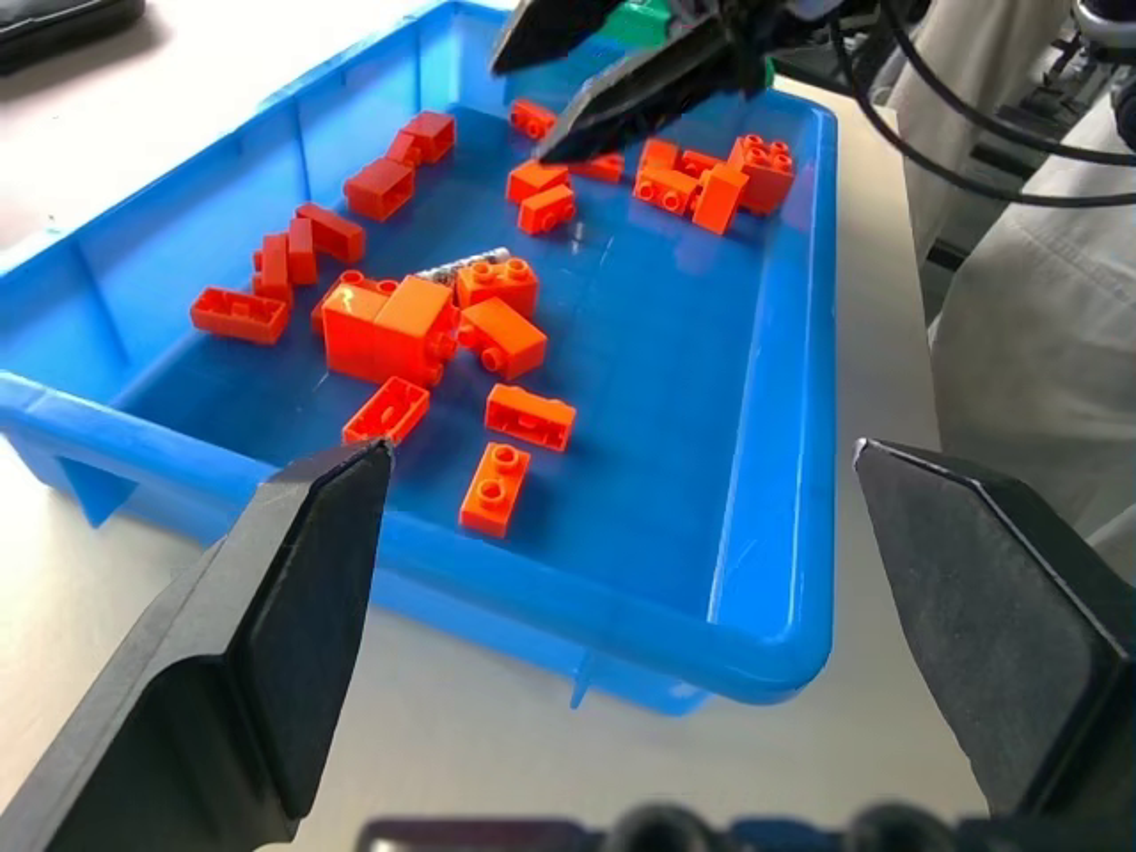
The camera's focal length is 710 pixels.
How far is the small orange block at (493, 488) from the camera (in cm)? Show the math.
Physical size ≈ 1.5 cm
Endpoints: (473, 482), (517, 496)
Apparent size = sqrt((517 - 473)^2 + (496 - 482)^2) = 46 px
Distance from the camera = focal length * physical size / apparent size = 710 * 1.5 / 46 = 23.2 cm
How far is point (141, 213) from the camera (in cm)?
22.1
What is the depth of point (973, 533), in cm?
7.6
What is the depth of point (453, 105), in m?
0.43
